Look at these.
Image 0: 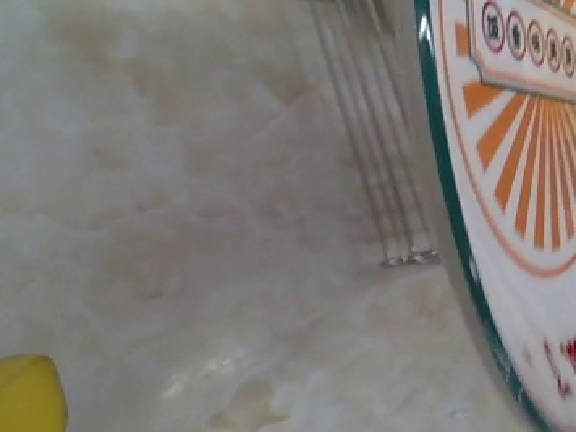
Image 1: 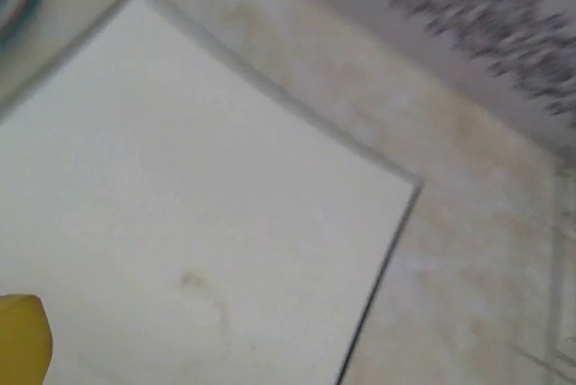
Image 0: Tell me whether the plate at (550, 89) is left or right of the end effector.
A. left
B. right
B.
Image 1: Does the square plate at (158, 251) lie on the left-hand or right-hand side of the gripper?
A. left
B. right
A.
